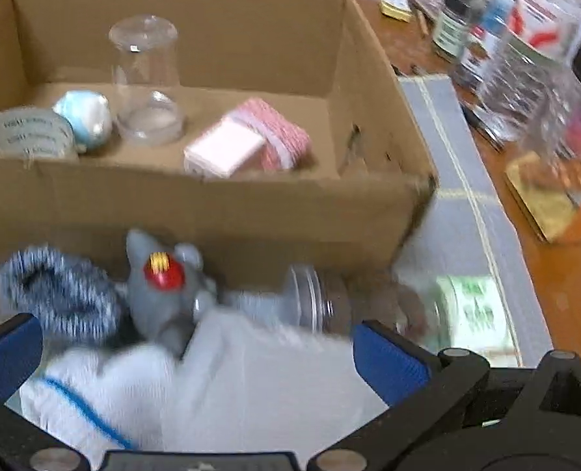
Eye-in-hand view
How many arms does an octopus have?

Eight arms

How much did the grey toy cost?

I can't tell its price from the photo.

Depth reading at the white cloth at (216,387) in cm? Answer in JSON.

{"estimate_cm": 17.4}

Q: distance between the point at (222,148) and the surface at (417,135) in cm? Answer in JSON.

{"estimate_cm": 10.1}

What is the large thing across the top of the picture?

It is an open cardboard box.

Verify: the tape roll at (18,132) has smaller depth from the camera than the small jar at (313,295). Answer in JSON.

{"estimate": false}

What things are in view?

Cardboard box, clear containers, grey toy, bundled cloths, bottles, gripper

